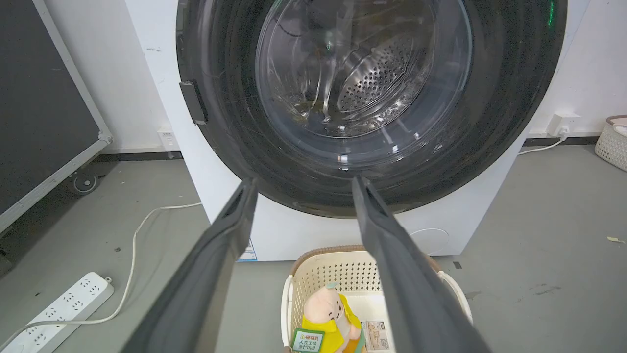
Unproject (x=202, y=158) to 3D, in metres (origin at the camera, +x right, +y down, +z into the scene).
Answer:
(-0.193, -0.023, 0.425)

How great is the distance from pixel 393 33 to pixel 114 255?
91.3cm

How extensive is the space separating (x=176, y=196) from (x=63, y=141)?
0.413m

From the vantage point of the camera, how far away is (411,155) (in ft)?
1.294

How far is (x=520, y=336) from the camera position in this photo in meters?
0.477

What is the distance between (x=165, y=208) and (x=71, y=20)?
714 mm

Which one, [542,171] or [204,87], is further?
[542,171]

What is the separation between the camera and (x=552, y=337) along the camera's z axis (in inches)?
18.34

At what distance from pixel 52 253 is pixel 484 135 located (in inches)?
46.43

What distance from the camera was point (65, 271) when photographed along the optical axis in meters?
0.659

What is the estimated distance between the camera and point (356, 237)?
55.0 centimetres

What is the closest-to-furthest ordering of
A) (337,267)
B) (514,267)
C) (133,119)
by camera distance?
(337,267) → (514,267) → (133,119)

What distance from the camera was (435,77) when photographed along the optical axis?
37.4cm

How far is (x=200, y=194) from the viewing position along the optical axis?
0.477m

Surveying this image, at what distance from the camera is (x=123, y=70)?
858 millimetres

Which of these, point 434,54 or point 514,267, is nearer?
point 434,54

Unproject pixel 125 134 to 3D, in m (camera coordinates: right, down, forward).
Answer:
(-0.806, -0.163, 1.020)

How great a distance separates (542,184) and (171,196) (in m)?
1.375

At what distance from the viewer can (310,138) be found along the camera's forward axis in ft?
1.434

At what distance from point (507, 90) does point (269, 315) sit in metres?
0.612

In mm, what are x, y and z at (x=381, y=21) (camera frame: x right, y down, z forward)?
(101, -212, 331)

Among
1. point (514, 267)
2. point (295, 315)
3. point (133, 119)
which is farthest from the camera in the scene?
point (133, 119)

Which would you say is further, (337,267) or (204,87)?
(337,267)
